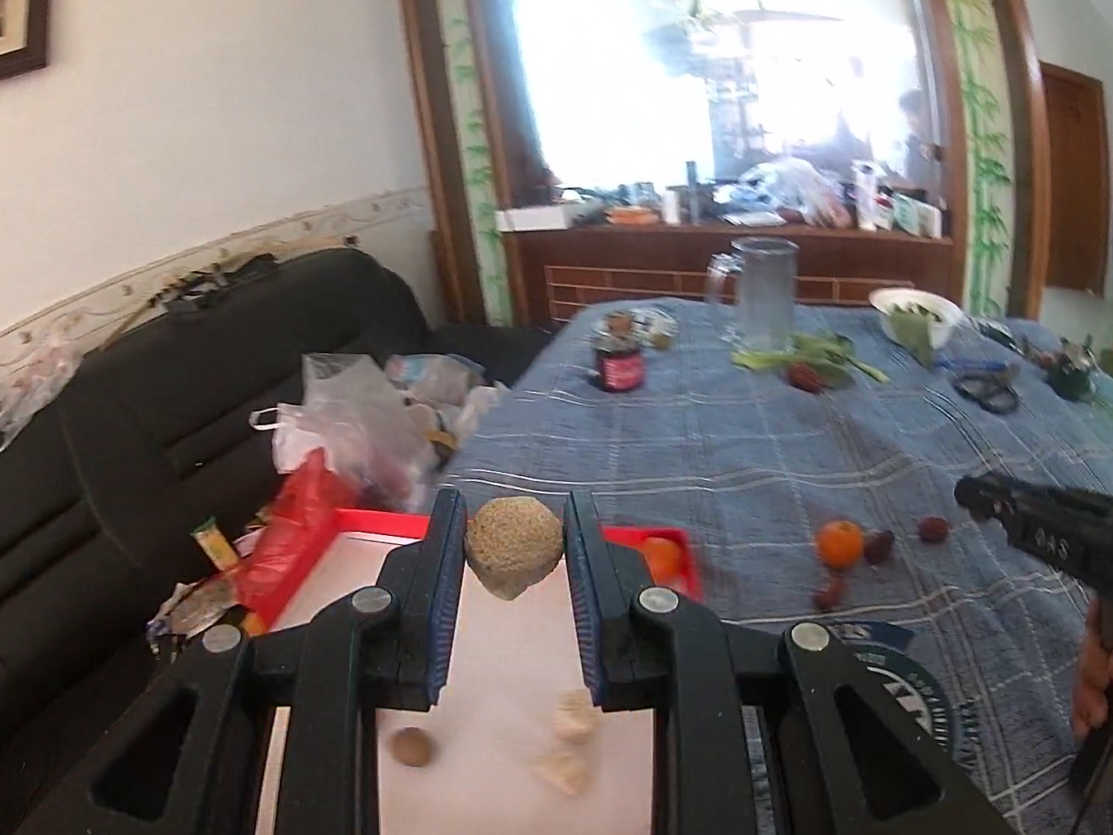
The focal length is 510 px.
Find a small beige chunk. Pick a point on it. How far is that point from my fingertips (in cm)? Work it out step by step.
Where the fingertips would meet: pixel (513, 505), depth ≈ 13.1 cm
Small beige chunk: pixel (512, 537), depth ≈ 11.1 cm
Ahead = object depth - fingertip depth = 11.1 - 13.1 = -2.0 cm
Right of the fingertips ≈ 0.0 cm
Down from the fingertips ≈ 0.3 cm
Straight-line distance = √(ahead² + right² + down²) = √((-2.0)² + 0.0² + 0.3²) = 2.0 cm
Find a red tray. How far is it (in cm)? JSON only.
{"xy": [407, 527], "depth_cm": 36.2}
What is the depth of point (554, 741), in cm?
20.7
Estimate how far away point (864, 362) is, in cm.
54.3
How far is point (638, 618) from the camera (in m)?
0.076
